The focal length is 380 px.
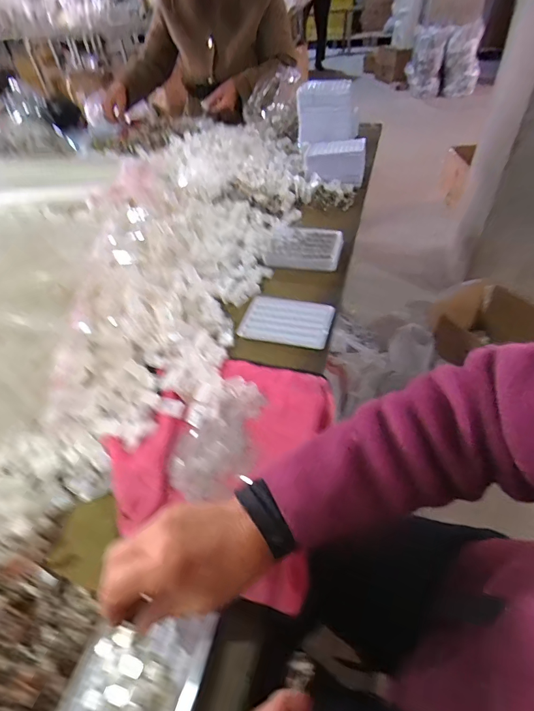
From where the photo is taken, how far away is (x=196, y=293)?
61.7 centimetres

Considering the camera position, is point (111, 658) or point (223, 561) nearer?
point (223, 561)

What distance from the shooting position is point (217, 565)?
0.271 m

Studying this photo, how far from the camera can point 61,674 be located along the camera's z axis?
313 millimetres

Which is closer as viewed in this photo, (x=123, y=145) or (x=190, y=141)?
(x=190, y=141)

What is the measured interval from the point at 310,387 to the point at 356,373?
29.82 inches

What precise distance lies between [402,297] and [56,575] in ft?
5.254

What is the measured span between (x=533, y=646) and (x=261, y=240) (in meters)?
0.658

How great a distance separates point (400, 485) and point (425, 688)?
216 mm

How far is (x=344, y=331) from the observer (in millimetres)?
1366

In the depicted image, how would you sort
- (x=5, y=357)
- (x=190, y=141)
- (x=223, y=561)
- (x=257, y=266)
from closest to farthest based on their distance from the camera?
(x=223, y=561) < (x=5, y=357) < (x=257, y=266) < (x=190, y=141)

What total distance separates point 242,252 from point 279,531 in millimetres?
548

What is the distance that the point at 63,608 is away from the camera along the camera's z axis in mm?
341

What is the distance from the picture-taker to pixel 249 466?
1.433 feet

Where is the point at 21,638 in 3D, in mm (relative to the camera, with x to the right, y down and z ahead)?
(-205, 237, 322)

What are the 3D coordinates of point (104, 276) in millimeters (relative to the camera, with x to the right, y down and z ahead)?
(-230, -112, 543)

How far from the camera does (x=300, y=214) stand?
32.62 inches

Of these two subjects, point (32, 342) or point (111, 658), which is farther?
point (32, 342)

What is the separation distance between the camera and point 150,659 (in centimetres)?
31.4

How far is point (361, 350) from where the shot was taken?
4.330 feet

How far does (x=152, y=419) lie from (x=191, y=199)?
50.6 centimetres

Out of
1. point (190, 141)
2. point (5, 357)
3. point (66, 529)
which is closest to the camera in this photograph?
point (66, 529)

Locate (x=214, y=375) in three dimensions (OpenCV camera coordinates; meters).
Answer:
(-0.069, 0.026, 0.501)
